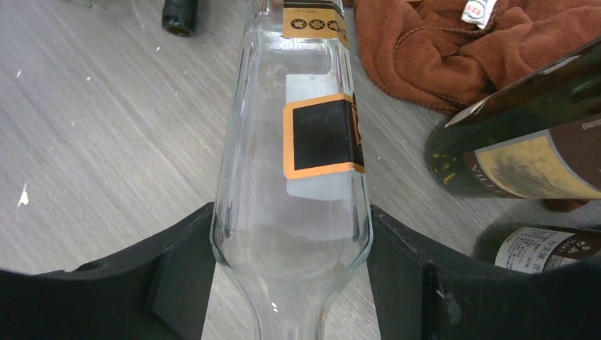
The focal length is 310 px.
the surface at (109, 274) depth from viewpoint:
6.4 cm
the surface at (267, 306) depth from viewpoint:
11.8 cm
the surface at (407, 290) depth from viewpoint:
9.0 cm
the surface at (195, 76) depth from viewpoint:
29.1 cm
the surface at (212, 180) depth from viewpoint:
28.2 cm
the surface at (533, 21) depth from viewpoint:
25.1 cm
